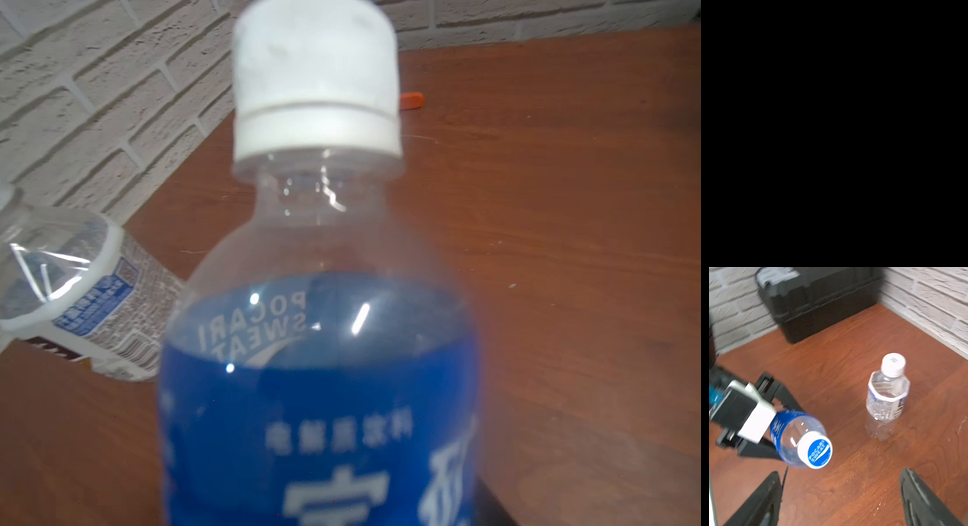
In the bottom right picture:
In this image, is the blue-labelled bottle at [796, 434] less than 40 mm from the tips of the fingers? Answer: No.
